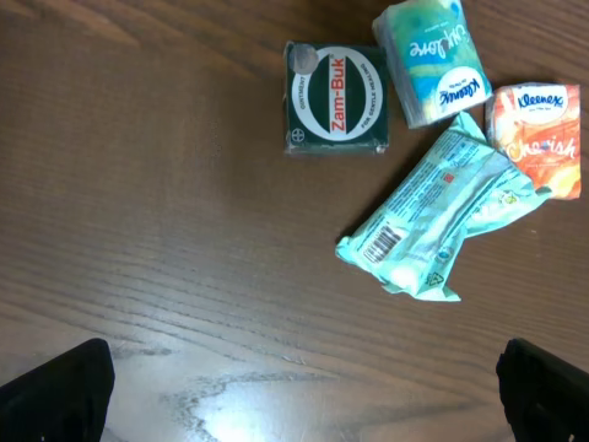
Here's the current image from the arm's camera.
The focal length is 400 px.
Which edge of the barcode, right or left as the camera sees it, should a person grab to hold it at the end farthest from the gripper?
A. right
B. left

A

If the gripper slid straight sideways into the barcode, which side of the barcode, as the camera sees it, would take the hit, left or right?
A. right
B. left

B

To protect a centred gripper from the teal wrapper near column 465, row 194, on which side should a bumper pad go, left or right?
A. right
B. left

A

Which vertical edge of the picture, right or left, is furthest from the teal wrapper?
A. right
B. left

B

